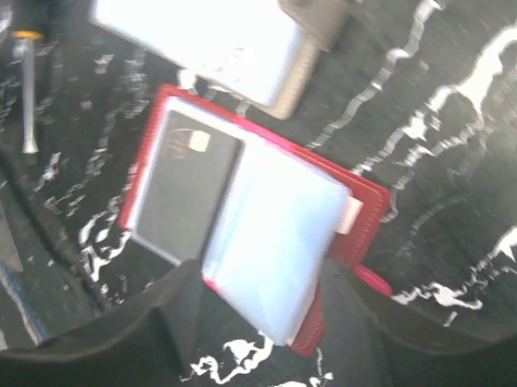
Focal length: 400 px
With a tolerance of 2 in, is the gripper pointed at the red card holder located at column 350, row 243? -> No
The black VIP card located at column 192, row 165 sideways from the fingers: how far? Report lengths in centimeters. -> left by 3.4
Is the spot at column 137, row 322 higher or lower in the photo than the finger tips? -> Lower
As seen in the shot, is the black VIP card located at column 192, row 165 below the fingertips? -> No
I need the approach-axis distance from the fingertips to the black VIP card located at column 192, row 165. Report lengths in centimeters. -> 9.3
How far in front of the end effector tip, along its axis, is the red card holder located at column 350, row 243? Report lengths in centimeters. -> 3.5
